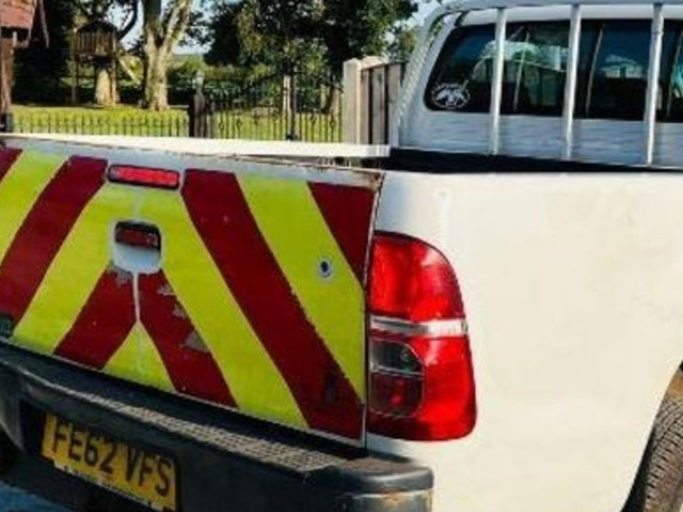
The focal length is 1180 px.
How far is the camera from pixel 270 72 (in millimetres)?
38333

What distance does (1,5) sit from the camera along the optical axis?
21323 mm

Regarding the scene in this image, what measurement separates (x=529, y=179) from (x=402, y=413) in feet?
1.96

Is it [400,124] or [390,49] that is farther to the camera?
[390,49]

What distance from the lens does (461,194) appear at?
254 centimetres

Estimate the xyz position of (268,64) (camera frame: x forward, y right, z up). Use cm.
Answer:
(3994, -239, 643)

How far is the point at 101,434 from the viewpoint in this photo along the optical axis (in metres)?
3.09

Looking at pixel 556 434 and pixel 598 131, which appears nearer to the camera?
pixel 556 434

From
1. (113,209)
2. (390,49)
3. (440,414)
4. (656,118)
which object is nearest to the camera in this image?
(440,414)

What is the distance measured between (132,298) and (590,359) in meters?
1.21

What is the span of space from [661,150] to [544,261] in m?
1.78

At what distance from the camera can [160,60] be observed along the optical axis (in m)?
35.4

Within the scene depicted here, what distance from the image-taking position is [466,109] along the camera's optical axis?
5.02m

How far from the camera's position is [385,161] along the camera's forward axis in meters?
5.27

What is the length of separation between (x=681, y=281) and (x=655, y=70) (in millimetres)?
1494

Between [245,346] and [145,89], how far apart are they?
3309 centimetres

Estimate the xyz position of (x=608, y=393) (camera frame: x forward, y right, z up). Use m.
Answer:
(2.87, 0.66, -0.34)

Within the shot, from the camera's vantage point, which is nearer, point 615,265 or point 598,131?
point 615,265

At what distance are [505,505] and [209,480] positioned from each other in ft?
2.24

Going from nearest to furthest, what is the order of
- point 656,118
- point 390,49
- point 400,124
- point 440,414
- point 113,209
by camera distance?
point 440,414 < point 113,209 < point 656,118 < point 400,124 < point 390,49

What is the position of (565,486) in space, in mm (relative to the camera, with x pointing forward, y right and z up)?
(2805, 536, -552)

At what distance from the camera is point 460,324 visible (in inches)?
101

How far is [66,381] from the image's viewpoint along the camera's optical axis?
3302mm
